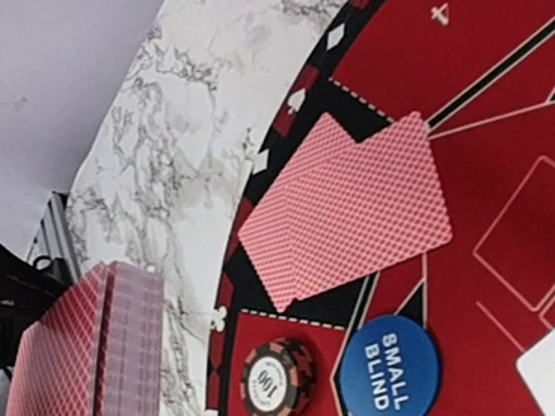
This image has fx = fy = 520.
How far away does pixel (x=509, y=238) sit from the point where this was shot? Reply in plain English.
I'd say 18.1 centimetres.

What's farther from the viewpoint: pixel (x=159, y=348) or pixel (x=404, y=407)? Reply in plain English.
That would be pixel (x=404, y=407).

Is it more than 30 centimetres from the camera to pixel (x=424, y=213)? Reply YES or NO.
NO

